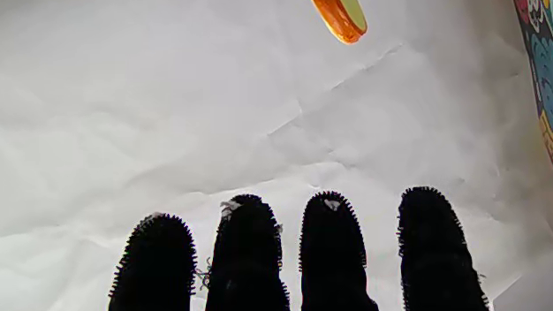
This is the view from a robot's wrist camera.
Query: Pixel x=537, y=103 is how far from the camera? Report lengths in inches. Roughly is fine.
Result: Approximately 43 inches.
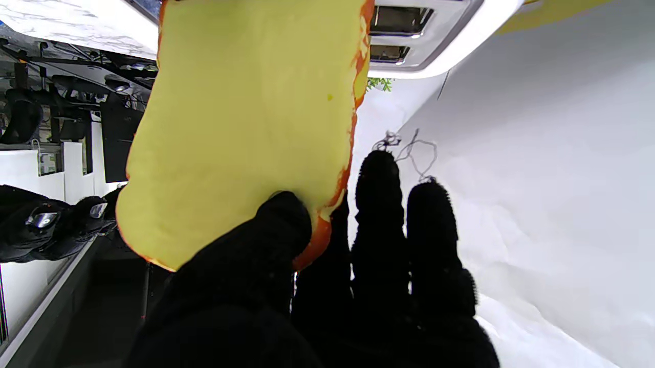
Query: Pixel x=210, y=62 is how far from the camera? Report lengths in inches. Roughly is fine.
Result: Approximately 5 inches.
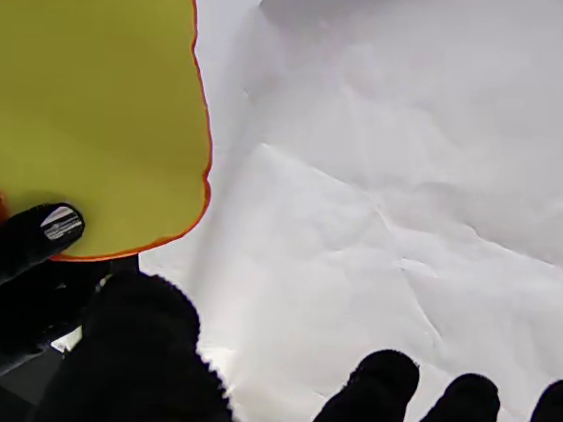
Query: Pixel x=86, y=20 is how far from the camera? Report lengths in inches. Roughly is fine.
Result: Approximately 10 inches.
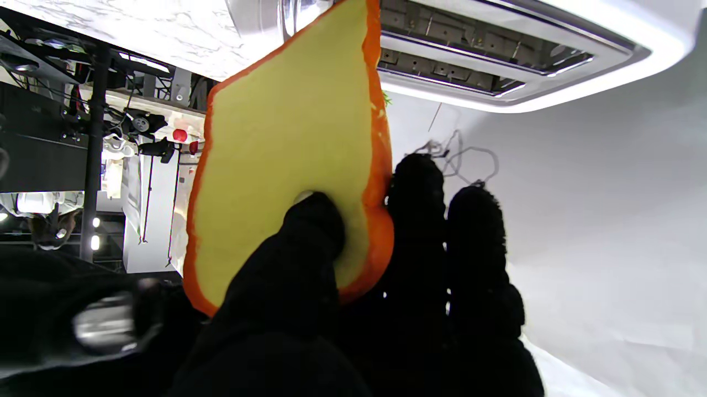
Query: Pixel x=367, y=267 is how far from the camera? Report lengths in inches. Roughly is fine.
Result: Approximately 4 inches.
